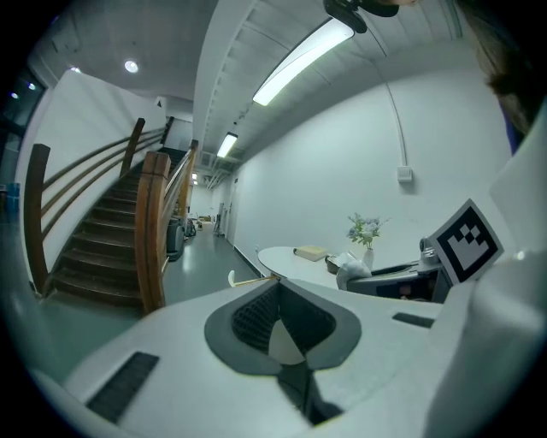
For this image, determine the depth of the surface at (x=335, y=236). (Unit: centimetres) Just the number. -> 94.8
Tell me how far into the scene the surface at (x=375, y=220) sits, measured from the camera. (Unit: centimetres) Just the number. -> 55.2
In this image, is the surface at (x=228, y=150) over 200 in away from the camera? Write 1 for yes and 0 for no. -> 0
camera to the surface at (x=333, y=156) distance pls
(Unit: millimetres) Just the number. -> 1018
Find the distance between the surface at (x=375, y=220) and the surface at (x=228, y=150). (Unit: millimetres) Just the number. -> 2838
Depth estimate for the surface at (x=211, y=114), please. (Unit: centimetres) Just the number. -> 175.1
